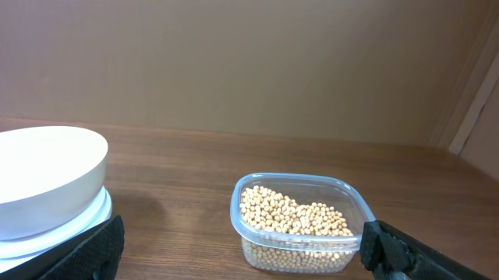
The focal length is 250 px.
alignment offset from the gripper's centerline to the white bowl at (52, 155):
left: 0.27 m; down: 0.09 m
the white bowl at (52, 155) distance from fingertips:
0.37 m
